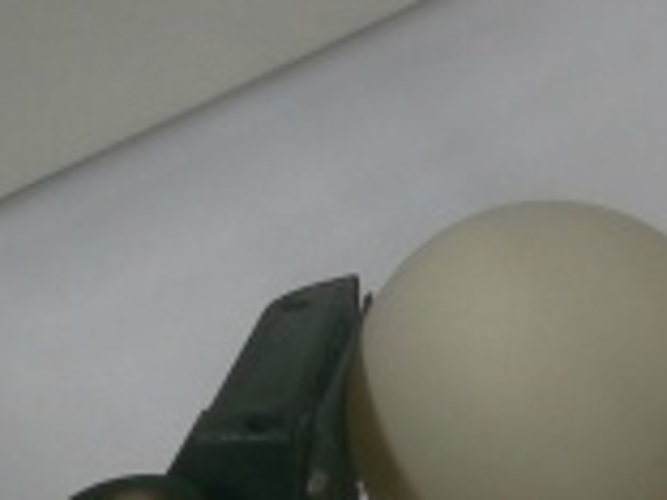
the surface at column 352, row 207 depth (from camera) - 30 cm.
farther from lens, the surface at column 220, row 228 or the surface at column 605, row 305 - The surface at column 220, row 228.
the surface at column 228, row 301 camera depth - 28 cm.
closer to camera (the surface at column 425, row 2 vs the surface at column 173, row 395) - The surface at column 173, row 395.
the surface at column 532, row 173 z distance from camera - 30 cm.
